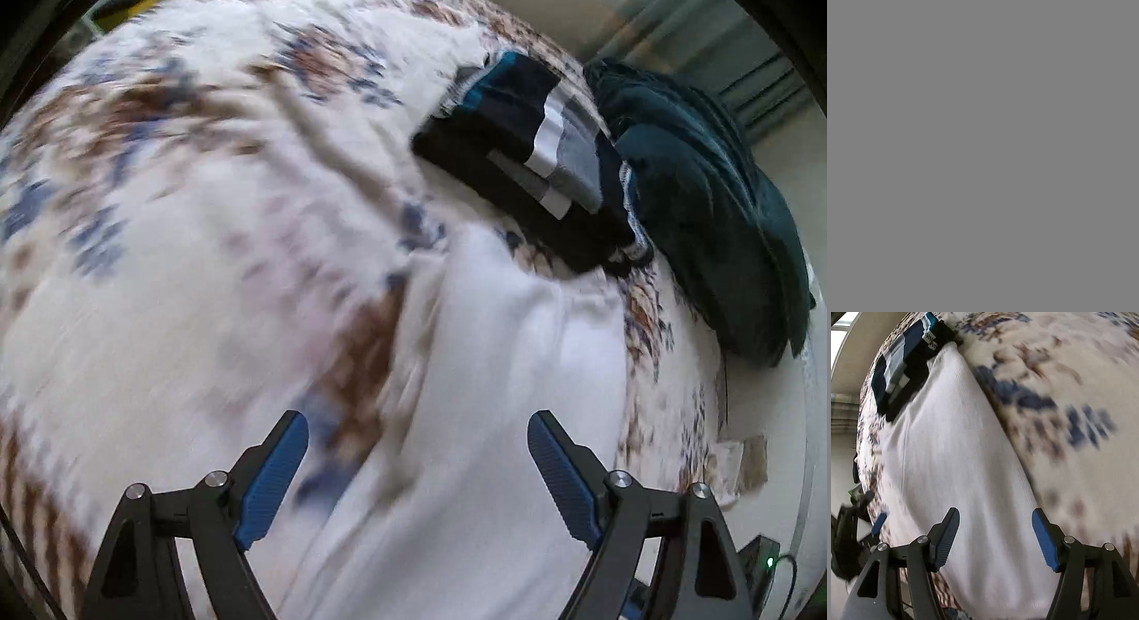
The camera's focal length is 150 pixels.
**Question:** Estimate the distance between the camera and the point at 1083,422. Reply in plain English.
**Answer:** 14.5 cm from the camera.

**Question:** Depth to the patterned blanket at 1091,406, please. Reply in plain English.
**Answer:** It's 13.7 cm away.

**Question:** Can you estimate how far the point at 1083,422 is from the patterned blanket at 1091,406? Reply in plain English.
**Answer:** ~2.5 cm

